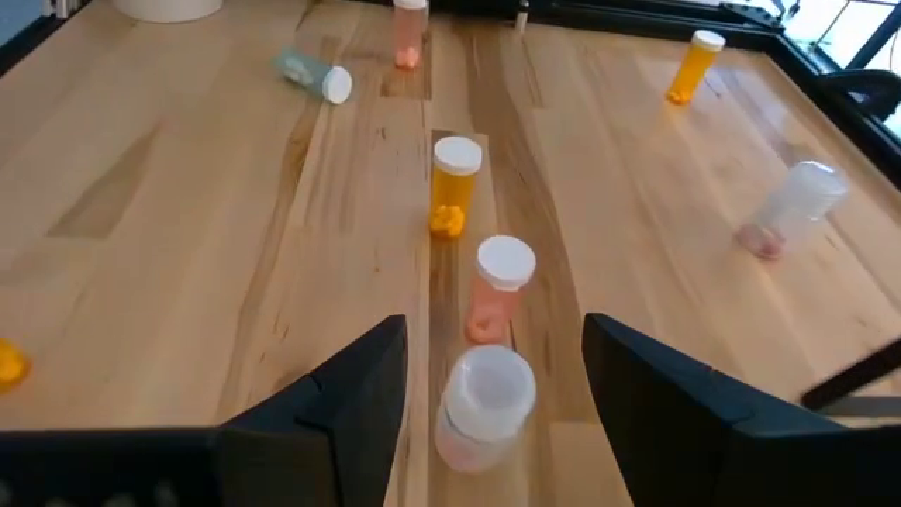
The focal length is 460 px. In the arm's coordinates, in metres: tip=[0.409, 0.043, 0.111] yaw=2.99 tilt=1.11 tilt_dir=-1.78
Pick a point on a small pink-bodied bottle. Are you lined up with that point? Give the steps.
Small pink-bodied bottle: at (504, 254)
Where the gripper would land, going straight down: (463, 447)
Error right in the image ≈ 0.016 m
Error up in the image ≈ 0.076 m
Image right, in the arm's axes = (cos(yaw), sin(yaw)) = (cos(2.99), sin(2.99)) = (-0.989, 0.151)
Image up, in the arm's axes = (-sin(yaw), cos(yaw)) = (-0.151, -0.989)
Move = error right * image right + error up * image up = 0.016 * (-0.989, 0.151) + 0.076 * (-0.151, -0.989) = (-0.027, -0.073) m
New position = tip + move = (0.409, 0.043) + (-0.027, -0.073) = (0.382, -0.030) m
Length of the move = sqrt((-0.027)^2 + (-0.073)^2) = 0.078 m
Lined up (within 0.02 m)? 0.078 >= 0.02, so no
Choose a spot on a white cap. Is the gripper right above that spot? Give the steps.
White cap: at (458, 149)
Where the gripper would land, going straight down: (463, 447)
Error right in the image ≈ -0.006 m
Error up in the image ≈ 0.148 m
Image right, in the arm's axes = (cos(yaw), sin(yaw)) = (cos(2.99), sin(2.99)) = (-0.989, 0.151)
Image up, in the arm's axes = (-sin(yaw), cos(yaw)) = (-0.151, -0.989)
Move = error right * image right + error up * image up = -0.006 * (-0.989, 0.151) + 0.148 * (-0.151, -0.989) = (-0.016, -0.147) m
New position = tip + move = (0.409, 0.043) + (-0.016, -0.147) = (0.393, -0.104) m
Length of the move = sqrt((-0.016)^2 + (-0.147)^2) = 0.148 m
Lined up (within 0.02 m)? 0.148 >= 0.02, so no
